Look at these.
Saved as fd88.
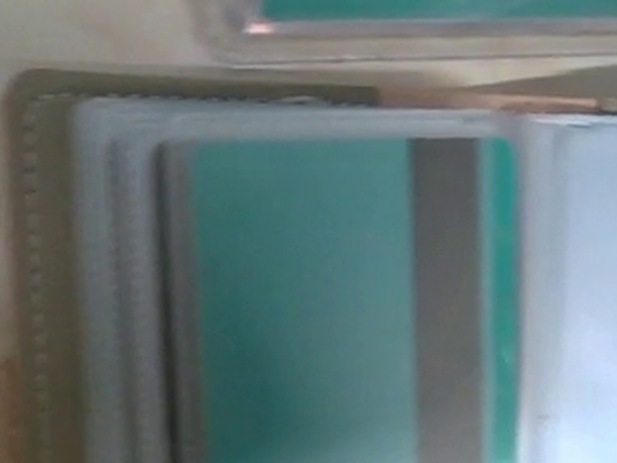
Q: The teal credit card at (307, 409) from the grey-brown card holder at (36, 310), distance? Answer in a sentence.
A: The teal credit card at (307, 409) and the grey-brown card holder at (36, 310) sit about 4.5cm from each other.
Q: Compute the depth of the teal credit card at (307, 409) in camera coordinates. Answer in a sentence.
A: The camera is separated from the teal credit card at (307, 409) by 12.4cm.
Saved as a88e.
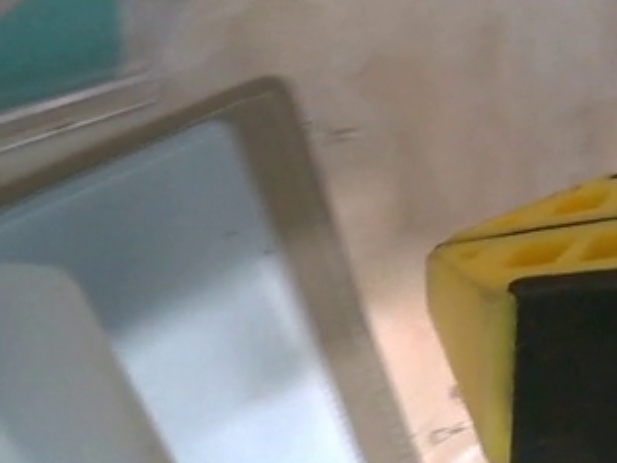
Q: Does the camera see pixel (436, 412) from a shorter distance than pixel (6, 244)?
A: no
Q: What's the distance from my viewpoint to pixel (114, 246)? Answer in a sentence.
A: Pixel (114, 246) has a depth from the camera of 13.7cm.
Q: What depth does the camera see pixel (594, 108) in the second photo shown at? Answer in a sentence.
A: Pixel (594, 108) in the second photo shown lies at roughly 19.2cm from the camera.
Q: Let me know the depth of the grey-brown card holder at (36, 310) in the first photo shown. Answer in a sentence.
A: Relative to the camera, the grey-brown card holder at (36, 310) in the first photo shown sits at a depth of 11.9cm.
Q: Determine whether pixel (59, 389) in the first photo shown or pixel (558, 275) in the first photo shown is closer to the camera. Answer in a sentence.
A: In the comparison between pixel (59, 389) in the first photo shown and pixel (558, 275) in the first photo shown, the closer to the camera is pixel (59, 389) in the first photo shown.
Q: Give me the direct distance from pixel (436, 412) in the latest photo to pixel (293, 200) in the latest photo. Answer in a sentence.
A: Measured in 3D, the distance from pixel (436, 412) in the latest photo to pixel (293, 200) in the latest photo is 6.3cm.
